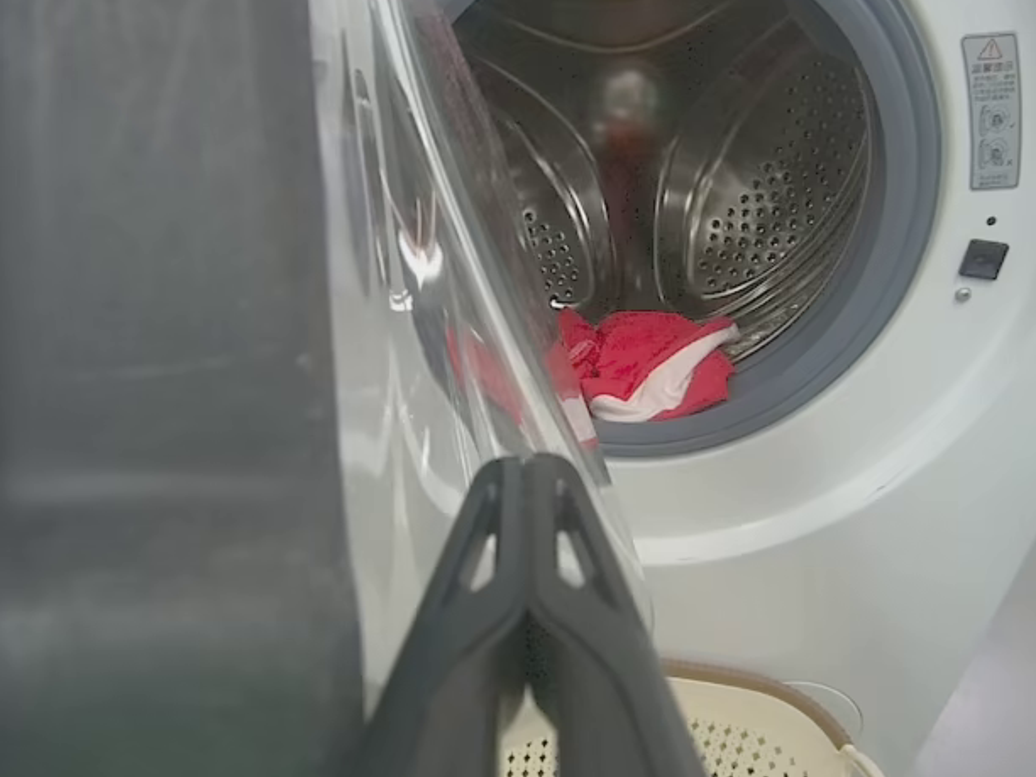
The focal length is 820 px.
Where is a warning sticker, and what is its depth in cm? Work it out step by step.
Position in the image: (987, 48)
Endpoints: (989, 35), (998, 189)
Apparent size = sqrt((998 - 989)**2 + (189 - 35)**2) = 154 px
Actual size ~ 8.2 cm
Distance from the camera = focal length * actual size / apparent size = 820 * 8.2 / 154 = 43.7 cm
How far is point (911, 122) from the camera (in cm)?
43.9
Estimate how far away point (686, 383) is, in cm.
56.4
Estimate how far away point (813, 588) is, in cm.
58.0
